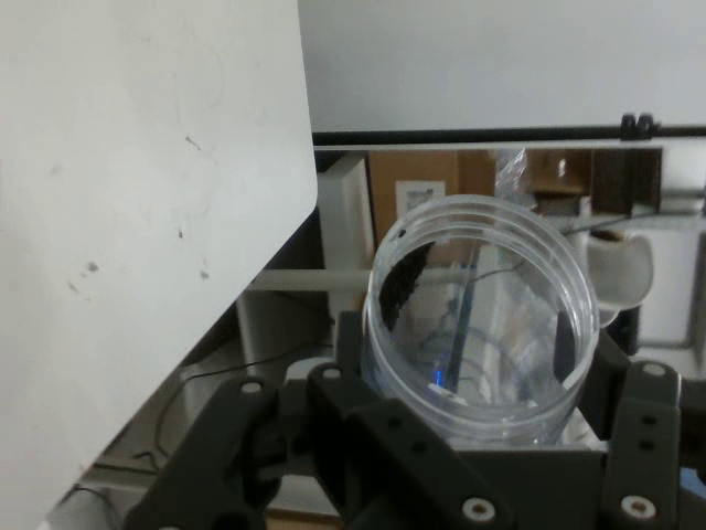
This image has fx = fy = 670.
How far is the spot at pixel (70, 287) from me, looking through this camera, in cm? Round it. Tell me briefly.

Relative to the camera, the spot at pixel (70, 287) sits at a depth of 38 cm.

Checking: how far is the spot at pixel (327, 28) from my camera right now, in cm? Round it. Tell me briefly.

Seen from the camera, the spot at pixel (327, 28) lies at a depth of 104 cm.

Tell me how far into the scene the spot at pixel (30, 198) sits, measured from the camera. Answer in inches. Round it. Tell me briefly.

The range from the camera to the spot at pixel (30, 198) is 14 in.

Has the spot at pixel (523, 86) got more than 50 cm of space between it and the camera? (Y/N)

Y

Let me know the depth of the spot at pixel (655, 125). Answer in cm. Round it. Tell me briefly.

Relative to the camera, the spot at pixel (655, 125) sits at a depth of 76 cm.

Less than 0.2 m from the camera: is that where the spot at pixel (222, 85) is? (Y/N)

N

